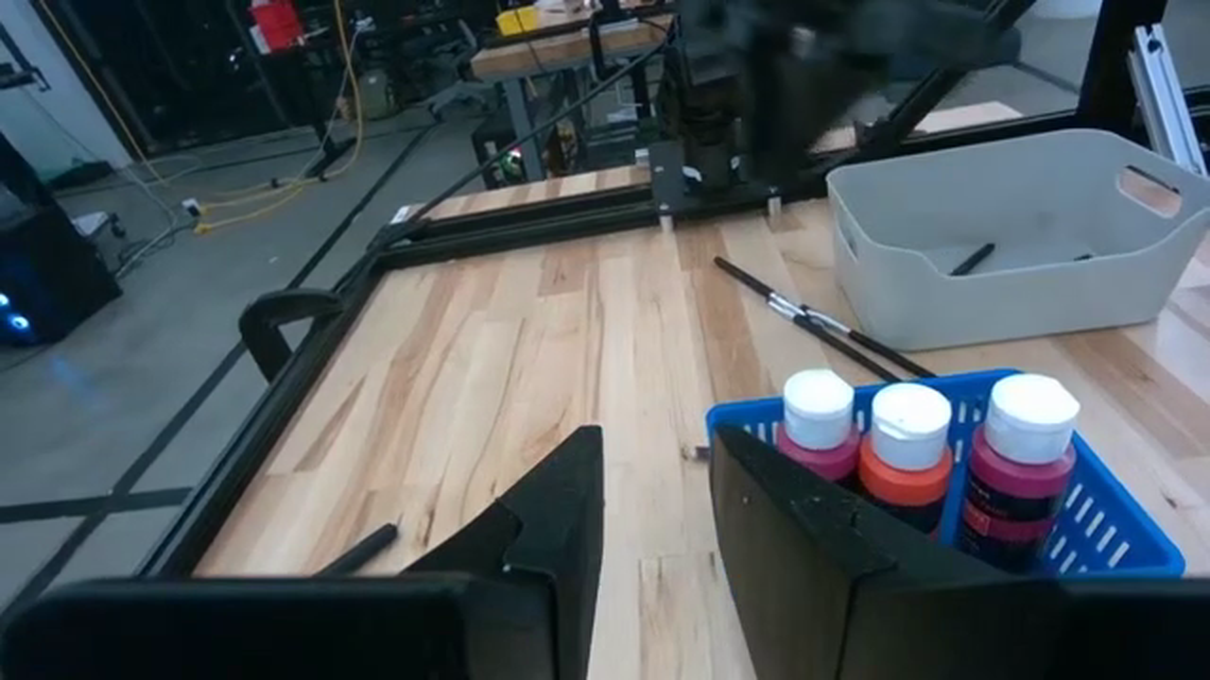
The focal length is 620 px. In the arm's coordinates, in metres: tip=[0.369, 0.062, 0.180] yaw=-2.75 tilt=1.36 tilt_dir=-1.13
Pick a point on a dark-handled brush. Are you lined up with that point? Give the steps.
Dark-handled brush: at (808, 320)
Where the gripper would land if lowered straight down: below the picture
Error right in the picture ≈ 0.100 m
Error up in the picture ≈ 0.304 m
Picture right, in the arm's axes = (cos(yaw), sin(yaw)) = (cos(-2.75), sin(-2.75)) = (-0.924, -0.382)
Picture up, in the arm's axes = (-sin(yaw), cos(yaw)) = (0.382, -0.924)
Move = error right · picture right + error up · picture up = 0.100 · (-0.924, -0.382) + 0.304 · (0.382, -0.924) = (0.024, -0.319) m
New position = tip + move = (0.369, 0.062) + (0.024, -0.319) = (0.393, -0.257) m
Distance to move = √(0.024² + (-0.319)²) = 0.320 m
Lined up (within 0.02 m)? 0.320 ≥ 0.02, so no
